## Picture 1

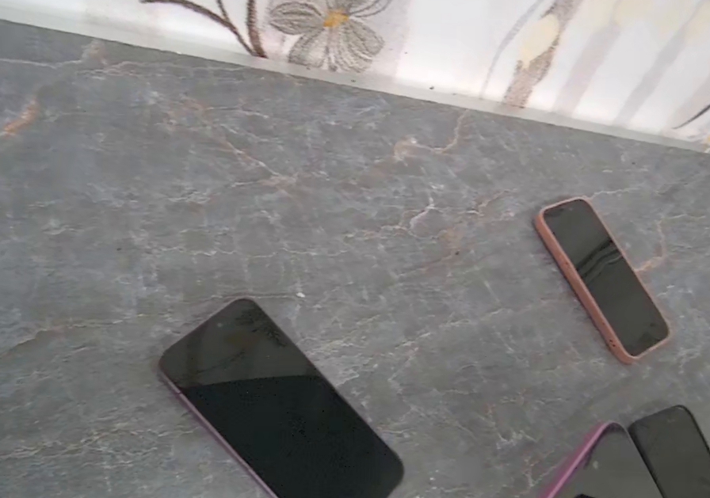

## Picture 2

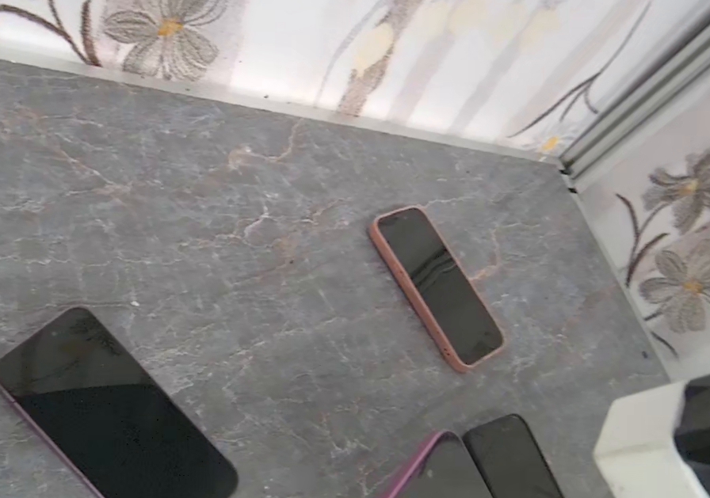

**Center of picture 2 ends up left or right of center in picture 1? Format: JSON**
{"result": "right"}

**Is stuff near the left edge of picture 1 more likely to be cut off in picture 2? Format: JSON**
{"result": "yes"}

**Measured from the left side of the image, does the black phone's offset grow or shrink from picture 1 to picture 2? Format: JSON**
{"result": "shrink"}

